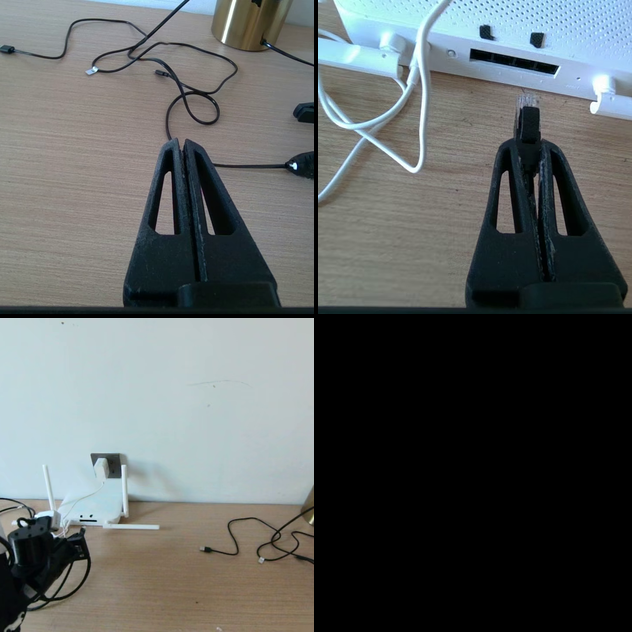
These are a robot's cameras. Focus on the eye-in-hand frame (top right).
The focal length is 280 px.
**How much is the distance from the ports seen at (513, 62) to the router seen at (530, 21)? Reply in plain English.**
The straight-line distance between the ports seen at (513, 62) and the router seen at (530, 21) is 24mm.

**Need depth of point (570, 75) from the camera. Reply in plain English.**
From where the picture was taken, point (570, 75) is about 166mm away.

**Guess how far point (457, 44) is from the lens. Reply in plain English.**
Measured from the camera, point (457, 44) is 160mm away.

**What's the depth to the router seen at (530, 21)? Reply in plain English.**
Along the camera's viewing axis, the router seen at (530, 21) is 162mm out.

